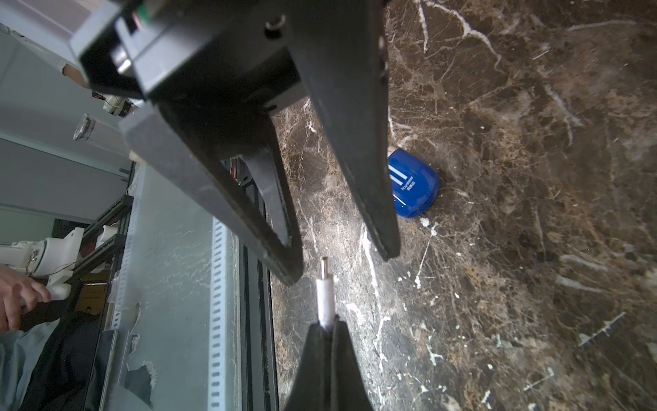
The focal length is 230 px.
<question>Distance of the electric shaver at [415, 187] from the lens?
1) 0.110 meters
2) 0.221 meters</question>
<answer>2</answer>
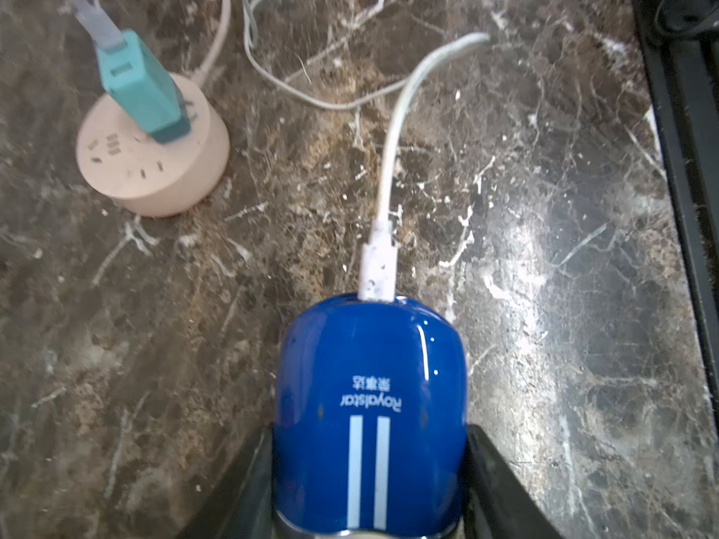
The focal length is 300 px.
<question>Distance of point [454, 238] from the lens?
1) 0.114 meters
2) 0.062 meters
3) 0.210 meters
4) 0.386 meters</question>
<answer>3</answer>
